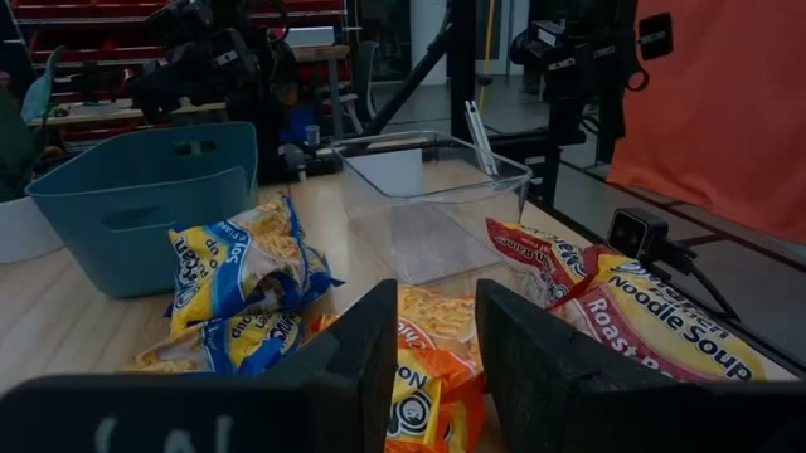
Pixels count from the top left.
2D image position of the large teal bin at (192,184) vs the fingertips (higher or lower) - Higher
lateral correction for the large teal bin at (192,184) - 20 cm left
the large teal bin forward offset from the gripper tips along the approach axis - 26 cm
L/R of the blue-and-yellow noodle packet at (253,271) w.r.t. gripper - Left
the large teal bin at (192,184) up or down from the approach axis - Down
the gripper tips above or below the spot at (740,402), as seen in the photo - Above
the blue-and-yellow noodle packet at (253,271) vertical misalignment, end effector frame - 7 cm down
